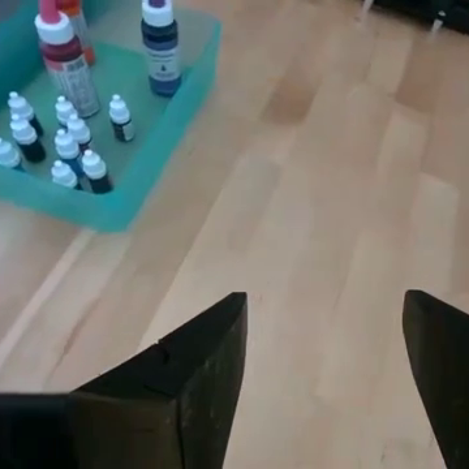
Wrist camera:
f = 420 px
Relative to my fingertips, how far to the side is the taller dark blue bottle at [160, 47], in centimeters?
left by 14.1 cm
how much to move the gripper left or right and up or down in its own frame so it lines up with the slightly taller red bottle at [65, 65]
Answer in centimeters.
left by 21.6 cm and up by 7.3 cm
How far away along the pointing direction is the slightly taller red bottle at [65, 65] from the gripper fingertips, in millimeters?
312 mm
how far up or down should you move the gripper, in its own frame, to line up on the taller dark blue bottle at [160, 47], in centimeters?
up by 9.2 cm
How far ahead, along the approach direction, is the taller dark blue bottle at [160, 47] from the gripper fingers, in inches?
14.1 in
